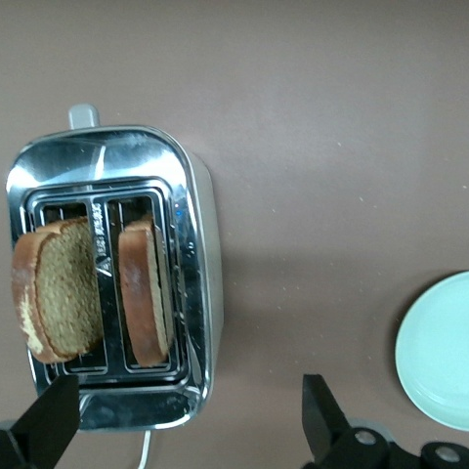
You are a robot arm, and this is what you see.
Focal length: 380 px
Which side edge of the image, right or left, would the toaster reach if pushed sideways along the longest route out?
Answer: right
After a horizontal flip of this photo, the gripper would be on which side of the toaster: right or left?
Answer: left
